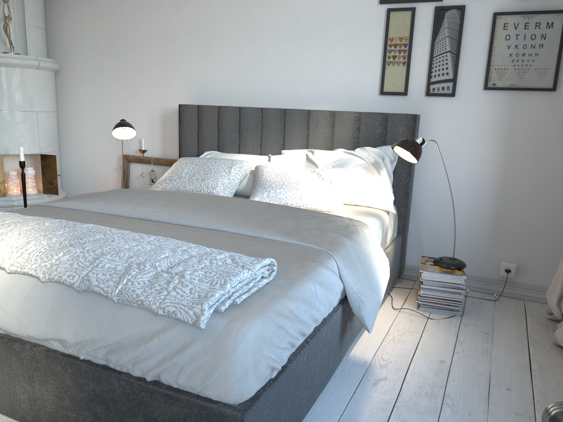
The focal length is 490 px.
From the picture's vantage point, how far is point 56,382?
1.45 m

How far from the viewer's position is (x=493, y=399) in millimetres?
1860

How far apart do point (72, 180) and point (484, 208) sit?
3.34 m

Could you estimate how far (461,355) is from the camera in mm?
2184

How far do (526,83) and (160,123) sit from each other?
99.8 inches

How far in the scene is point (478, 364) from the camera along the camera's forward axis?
2117mm

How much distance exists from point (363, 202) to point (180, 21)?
1.98 meters

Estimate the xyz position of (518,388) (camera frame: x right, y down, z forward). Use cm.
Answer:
(95, 67, 195)

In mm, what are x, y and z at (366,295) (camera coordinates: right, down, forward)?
(325, 289, 1855)

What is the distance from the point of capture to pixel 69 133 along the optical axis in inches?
165

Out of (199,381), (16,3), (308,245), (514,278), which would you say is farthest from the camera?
(16,3)

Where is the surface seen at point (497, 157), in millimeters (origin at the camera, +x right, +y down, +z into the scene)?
(1260, -362, 2846)

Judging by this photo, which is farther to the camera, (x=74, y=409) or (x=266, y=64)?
(x=266, y=64)

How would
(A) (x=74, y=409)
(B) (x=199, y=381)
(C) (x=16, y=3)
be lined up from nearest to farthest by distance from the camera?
(B) (x=199, y=381) → (A) (x=74, y=409) → (C) (x=16, y=3)

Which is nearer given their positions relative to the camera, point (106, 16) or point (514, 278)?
point (514, 278)

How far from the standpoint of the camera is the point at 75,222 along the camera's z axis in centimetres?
178

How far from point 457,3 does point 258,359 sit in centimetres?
245

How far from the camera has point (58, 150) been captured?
4.00 m

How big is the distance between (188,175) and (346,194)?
893 mm

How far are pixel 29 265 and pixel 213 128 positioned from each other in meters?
2.12

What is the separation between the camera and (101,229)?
1.69m

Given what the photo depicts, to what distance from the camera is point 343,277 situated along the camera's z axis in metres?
1.83

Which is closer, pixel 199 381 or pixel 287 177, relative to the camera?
pixel 199 381
